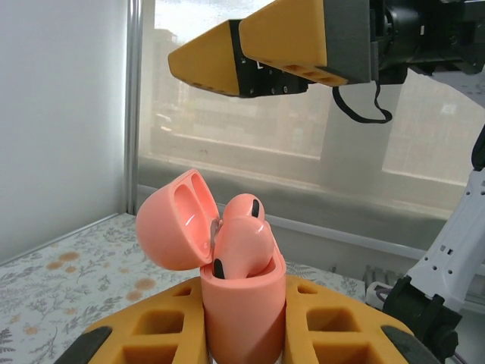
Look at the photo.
Q: What's the camera's distance to the earbuds seen at (241, 239)? Use millimeters.
A: roughly 69 millimeters
Q: Depth of the charging case seen at (242, 318) from the viewer? Use millimeters.
A: roughly 64 millimeters
Q: What's the spatial distance between the charging case seen at (242, 318) and the earbuds seen at (241, 239)? Use millimeters.
A: roughly 17 millimeters
Q: If I drew a straight line from point (356, 33) to point (392, 160), how long would it be? Use millimeters.
A: roughly 693 millimeters
Q: Which is at less depth: point (168, 255) or point (36, 344)?
A: point (168, 255)
Q: Guess how far point (392, 160) is from the lens. Use millimeters.
A: roughly 748 millimeters
Q: Does point (464, 202) sit beyond the 180 millimeters mark from the camera?
A: yep
